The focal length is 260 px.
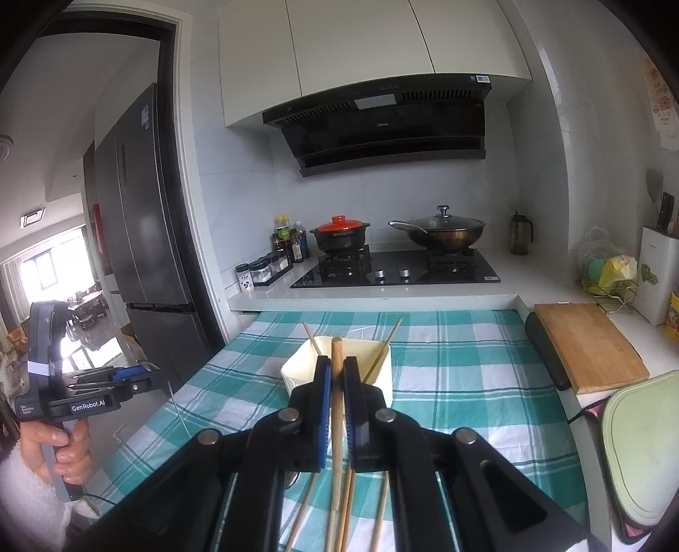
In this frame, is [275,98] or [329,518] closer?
[329,518]

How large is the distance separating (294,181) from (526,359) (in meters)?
1.305

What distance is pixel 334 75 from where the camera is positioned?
701 millimetres

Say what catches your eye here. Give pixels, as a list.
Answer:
- chopstick [336, 408]

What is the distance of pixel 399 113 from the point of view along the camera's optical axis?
33.84 inches

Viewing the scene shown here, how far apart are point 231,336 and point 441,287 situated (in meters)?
0.817

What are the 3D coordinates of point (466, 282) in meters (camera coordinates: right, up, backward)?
(0.424, 0.038, -0.769)

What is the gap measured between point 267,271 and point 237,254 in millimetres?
149

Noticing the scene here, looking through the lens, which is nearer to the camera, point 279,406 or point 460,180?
point 279,406

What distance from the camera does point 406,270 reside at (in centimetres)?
86.4

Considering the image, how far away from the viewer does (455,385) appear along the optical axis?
46.1 cm

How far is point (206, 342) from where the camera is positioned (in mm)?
1056

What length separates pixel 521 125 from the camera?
72.6 cm

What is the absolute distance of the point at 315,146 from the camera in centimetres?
104.9

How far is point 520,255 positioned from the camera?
92.6cm

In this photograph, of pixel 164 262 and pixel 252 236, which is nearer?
pixel 164 262

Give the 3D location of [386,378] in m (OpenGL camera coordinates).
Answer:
(0.083, -0.137, -0.403)

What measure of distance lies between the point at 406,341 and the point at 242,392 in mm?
418
